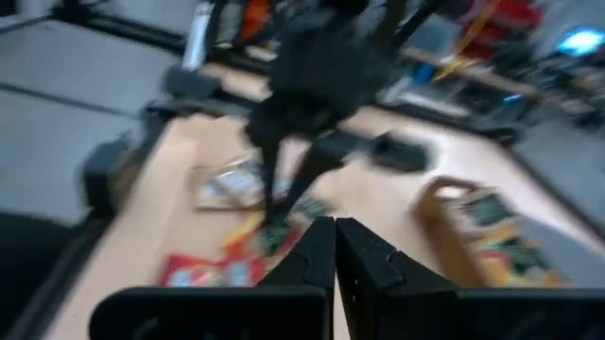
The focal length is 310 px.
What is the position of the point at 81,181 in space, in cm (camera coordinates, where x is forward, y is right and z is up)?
(24.0, -17.5, -0.8)

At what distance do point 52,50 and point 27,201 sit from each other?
153.9 centimetres

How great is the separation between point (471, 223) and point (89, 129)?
1814 mm

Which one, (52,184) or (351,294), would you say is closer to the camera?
(351,294)

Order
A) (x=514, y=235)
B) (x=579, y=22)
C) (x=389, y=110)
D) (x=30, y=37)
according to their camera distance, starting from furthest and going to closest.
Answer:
(x=579, y=22)
(x=30, y=37)
(x=389, y=110)
(x=514, y=235)

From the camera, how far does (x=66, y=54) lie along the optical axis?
7.009ft

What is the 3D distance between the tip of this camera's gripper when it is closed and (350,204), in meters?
0.29

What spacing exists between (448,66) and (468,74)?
0.18 m

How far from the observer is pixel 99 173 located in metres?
0.24

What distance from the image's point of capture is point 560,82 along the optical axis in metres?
3.77

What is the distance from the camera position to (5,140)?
4.474ft

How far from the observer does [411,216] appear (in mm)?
420

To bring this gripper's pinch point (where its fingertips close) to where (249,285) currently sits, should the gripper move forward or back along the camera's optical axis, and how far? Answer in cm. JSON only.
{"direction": "forward", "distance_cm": 15.0}

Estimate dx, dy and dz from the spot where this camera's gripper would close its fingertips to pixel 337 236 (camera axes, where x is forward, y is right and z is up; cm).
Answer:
(-2.1, -0.1, 0.0)

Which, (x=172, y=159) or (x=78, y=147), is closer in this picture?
(x=172, y=159)

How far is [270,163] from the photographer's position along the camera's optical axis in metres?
0.20

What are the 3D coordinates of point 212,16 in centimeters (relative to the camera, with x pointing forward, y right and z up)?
(56.5, -17.0, 28.8)

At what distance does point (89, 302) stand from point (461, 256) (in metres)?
0.34

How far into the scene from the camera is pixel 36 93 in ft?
5.57

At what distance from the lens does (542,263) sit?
30.3 centimetres

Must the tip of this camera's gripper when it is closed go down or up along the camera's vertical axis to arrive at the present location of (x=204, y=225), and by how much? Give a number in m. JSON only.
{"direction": "down", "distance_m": 0.034}

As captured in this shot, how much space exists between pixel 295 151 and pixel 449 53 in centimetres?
215.4

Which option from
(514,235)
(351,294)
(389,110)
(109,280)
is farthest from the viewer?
(389,110)

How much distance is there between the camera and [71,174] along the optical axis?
1.32m

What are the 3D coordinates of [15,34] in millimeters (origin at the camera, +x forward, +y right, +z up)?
(2151, -2035, 969)

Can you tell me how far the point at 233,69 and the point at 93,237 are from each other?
0.47 m

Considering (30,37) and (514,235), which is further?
(30,37)
